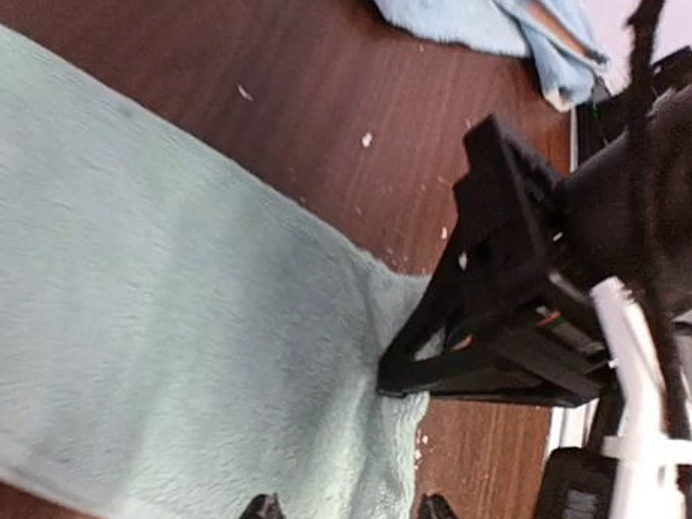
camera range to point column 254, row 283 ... 19 cm
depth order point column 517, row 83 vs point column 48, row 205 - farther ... Point column 517, row 83
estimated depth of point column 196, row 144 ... 19 cm
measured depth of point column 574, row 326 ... 12 cm
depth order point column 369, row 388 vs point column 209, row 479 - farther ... Point column 369, row 388
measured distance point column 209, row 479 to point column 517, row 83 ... 36 cm
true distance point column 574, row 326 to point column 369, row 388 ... 11 cm
